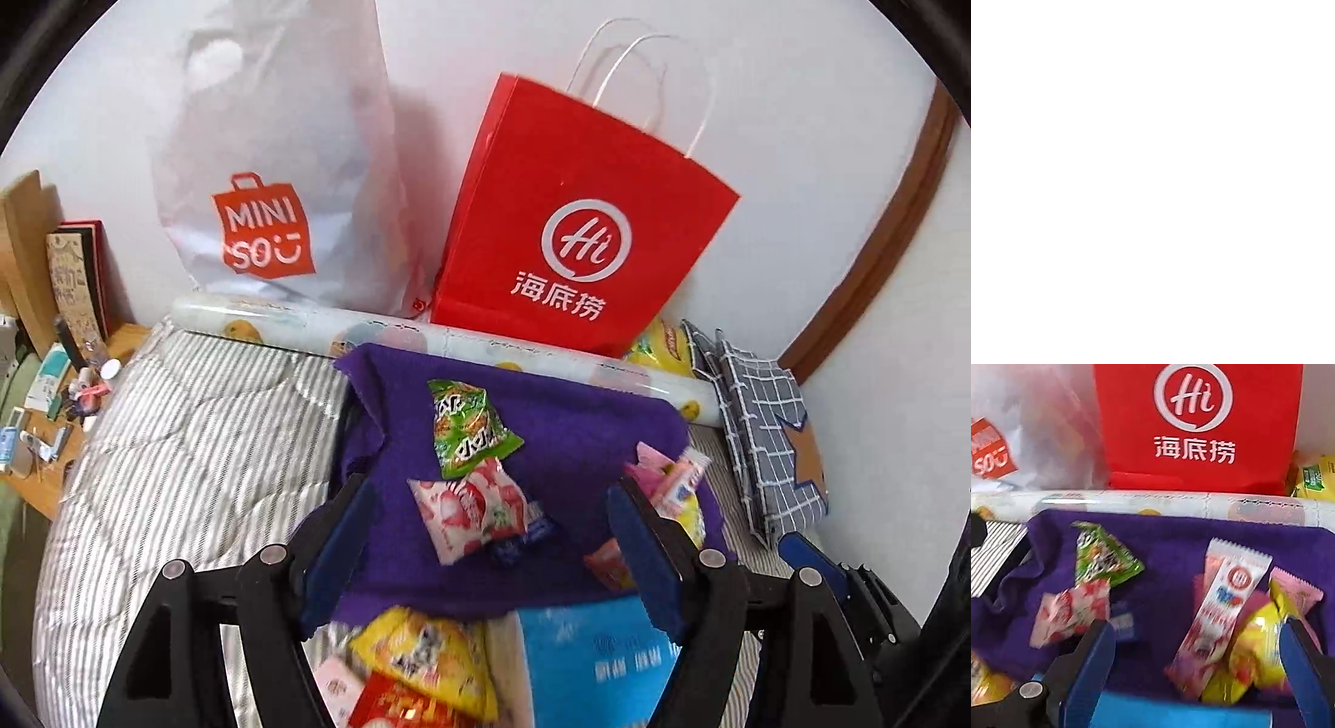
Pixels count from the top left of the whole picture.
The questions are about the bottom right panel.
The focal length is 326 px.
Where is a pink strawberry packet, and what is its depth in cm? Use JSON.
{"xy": [1067, 607], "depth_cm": 25.6}
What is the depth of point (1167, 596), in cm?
30.4
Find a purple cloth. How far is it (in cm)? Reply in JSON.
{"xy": [1170, 539], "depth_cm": 35.4}
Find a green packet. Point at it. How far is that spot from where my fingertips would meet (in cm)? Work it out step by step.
Where the fingertips would meet: pixel (1199, 632), depth ≈ 12.9 cm
Green packet: pixel (1105, 558), depth ≈ 30.1 cm
Forward = object depth - fingertip depth = 30.1 - 12.9 = 17.2 cm
Right of the fingertips ≈ -8.9 cm
Down from the fingertips ≈ -2.1 cm
Distance = √(forward² + right² + down²) = √(17.2² + (-8.9)² + (-2.1)²) = 19.5 cm
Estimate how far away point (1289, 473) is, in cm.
41.1
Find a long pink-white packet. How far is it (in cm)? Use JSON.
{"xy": [1221, 604], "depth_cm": 19.8}
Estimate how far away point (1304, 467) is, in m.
0.409
